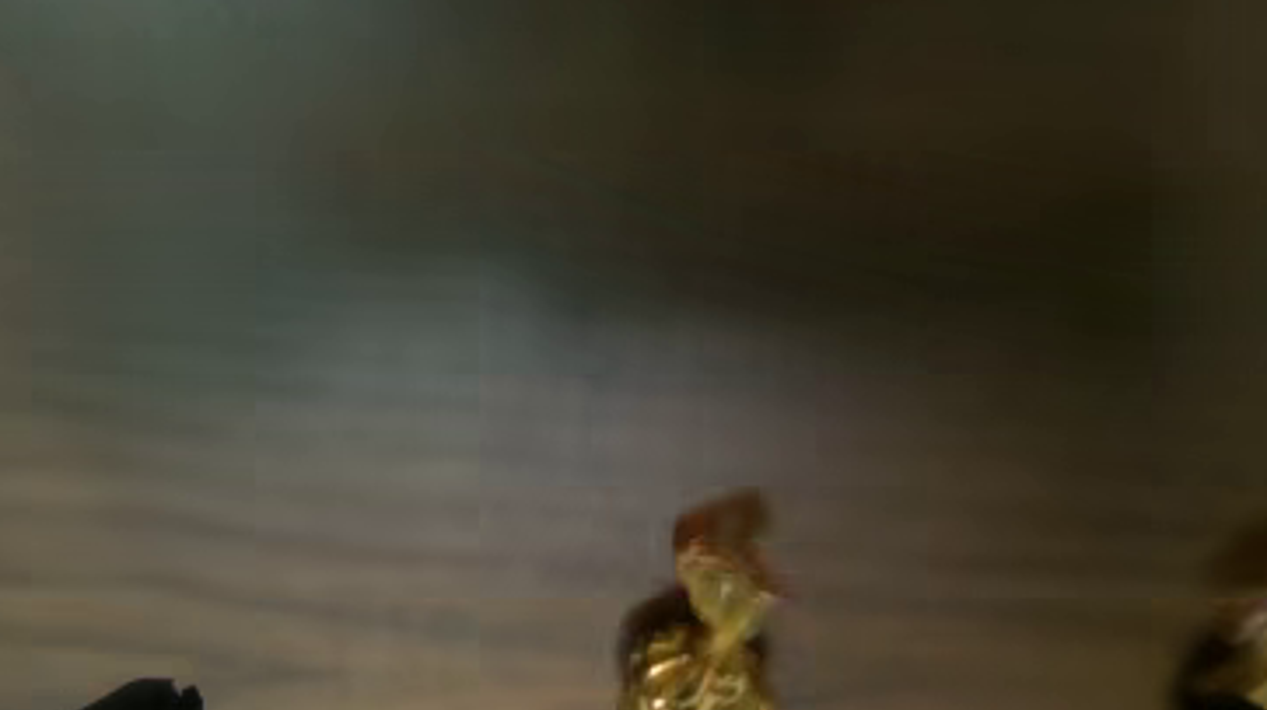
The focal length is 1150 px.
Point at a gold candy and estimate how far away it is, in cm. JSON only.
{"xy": [691, 648], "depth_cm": 15.7}
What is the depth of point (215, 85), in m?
0.121
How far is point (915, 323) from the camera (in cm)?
14.0
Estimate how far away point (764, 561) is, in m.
0.155
